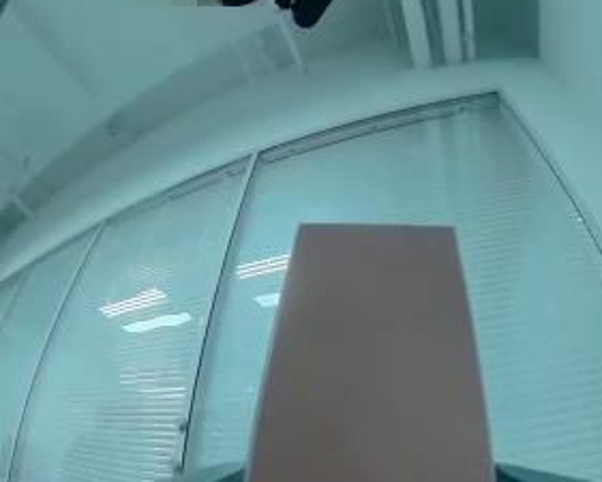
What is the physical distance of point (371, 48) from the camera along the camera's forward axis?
6.098 ft

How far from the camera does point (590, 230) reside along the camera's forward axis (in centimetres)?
60.3

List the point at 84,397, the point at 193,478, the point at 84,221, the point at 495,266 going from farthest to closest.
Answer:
the point at 84,221 → the point at 84,397 → the point at 495,266 → the point at 193,478

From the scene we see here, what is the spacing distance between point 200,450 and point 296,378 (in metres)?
0.805

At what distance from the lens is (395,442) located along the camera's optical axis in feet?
0.268

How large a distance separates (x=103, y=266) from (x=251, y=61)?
150.0cm

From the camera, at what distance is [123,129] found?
2438mm

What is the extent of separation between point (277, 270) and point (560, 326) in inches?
30.26

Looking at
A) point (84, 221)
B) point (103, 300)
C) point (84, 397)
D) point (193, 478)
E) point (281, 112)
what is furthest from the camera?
point (84, 221)

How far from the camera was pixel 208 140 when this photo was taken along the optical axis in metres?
1.813

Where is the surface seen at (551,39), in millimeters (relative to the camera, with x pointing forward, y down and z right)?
(1023, -899, 964)

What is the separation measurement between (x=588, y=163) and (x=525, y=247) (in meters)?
0.376

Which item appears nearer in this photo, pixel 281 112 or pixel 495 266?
pixel 495 266

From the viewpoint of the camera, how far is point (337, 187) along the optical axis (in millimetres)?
1132

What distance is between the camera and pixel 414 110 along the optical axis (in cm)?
124.1

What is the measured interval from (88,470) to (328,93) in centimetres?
182.9

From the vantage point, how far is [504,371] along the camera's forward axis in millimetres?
518

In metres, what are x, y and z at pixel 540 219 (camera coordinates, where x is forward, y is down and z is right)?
(0.702, -0.080, 0.611)

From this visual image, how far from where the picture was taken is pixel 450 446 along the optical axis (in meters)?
0.077

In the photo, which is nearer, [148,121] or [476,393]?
[476,393]

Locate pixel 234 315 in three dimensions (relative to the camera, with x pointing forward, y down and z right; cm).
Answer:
(94.2, 21.4, -19.9)

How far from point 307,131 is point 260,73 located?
0.993 meters

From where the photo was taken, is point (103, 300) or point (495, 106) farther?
point (103, 300)
